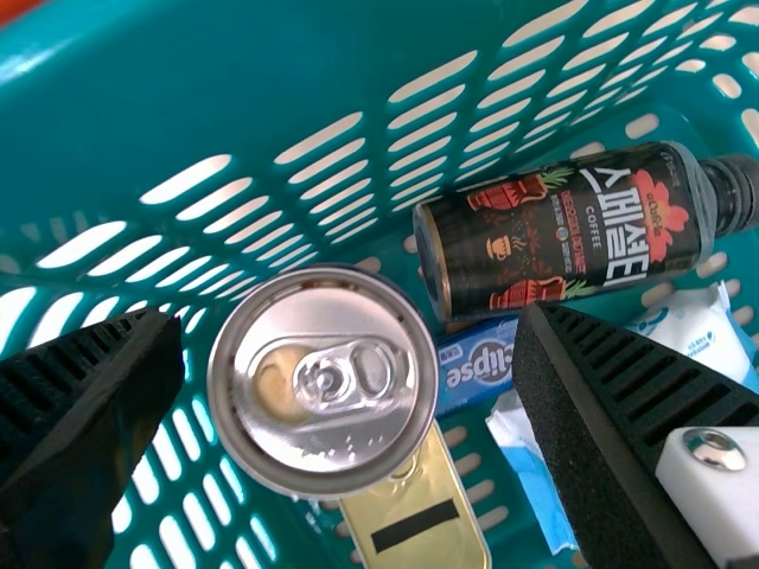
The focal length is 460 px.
Which way should I push the black cap at pixel column 733, row 172 to get it closer to the dark bottle at pixel column 601, row 222: right or left, from the camera's view?
Answer:
left
From the camera's view, a person staring at the black cap at pixel column 733, row 172 hears 'look at the dark bottle at pixel column 601, row 222'. Which way do they turn, right or left?
Answer:
left
